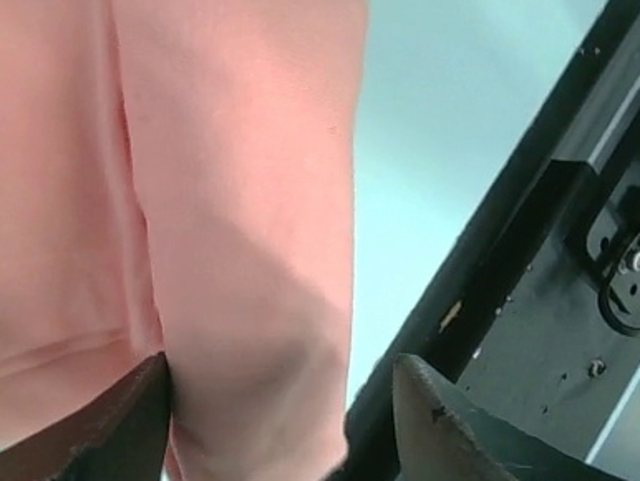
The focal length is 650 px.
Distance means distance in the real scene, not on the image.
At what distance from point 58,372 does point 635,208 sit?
0.853 feet

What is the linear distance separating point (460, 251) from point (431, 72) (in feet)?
0.252

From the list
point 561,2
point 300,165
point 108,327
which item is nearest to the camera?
point 300,165

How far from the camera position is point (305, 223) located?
149 mm

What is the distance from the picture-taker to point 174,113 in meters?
0.138

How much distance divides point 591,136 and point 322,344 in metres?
0.207

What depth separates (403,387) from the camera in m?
0.137

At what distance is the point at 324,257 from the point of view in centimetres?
15.2

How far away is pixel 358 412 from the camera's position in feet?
0.808

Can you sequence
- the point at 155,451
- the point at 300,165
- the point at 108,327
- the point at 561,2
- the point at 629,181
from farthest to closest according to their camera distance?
the point at 629,181 > the point at 561,2 > the point at 108,327 > the point at 300,165 > the point at 155,451

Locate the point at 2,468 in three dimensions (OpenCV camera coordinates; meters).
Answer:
(-0.042, 0.030, 0.081)

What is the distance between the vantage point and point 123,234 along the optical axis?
0.541 feet

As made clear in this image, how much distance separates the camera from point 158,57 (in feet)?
0.449

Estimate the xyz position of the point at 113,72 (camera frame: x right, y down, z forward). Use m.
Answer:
(-0.050, -0.041, 0.159)

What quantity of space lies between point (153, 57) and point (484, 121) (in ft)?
0.503

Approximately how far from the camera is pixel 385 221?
9.22 inches

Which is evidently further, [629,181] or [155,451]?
[629,181]

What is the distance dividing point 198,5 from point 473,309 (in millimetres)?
192

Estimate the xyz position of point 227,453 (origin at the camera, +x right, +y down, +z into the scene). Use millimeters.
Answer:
(-22, 50, 148)

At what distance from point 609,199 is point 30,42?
24.2cm

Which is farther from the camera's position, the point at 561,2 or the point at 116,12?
the point at 561,2

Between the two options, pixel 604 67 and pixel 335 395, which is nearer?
pixel 335 395

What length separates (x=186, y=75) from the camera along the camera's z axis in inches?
5.37
